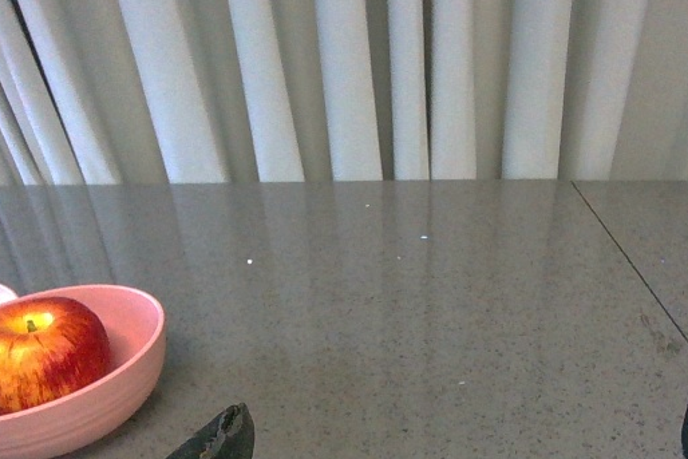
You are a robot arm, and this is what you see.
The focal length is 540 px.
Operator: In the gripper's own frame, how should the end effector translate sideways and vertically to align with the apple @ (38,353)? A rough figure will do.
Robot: Move 207 millimetres left and 99 millimetres down.
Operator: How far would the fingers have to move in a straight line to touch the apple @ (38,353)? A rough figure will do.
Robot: I estimate 275 millimetres.
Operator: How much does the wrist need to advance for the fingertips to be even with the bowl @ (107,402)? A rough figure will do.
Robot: Around 135 millimetres forward.
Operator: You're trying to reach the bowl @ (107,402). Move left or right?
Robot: left
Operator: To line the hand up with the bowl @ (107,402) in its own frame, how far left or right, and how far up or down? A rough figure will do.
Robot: Move 166 millimetres left and 117 millimetres down.
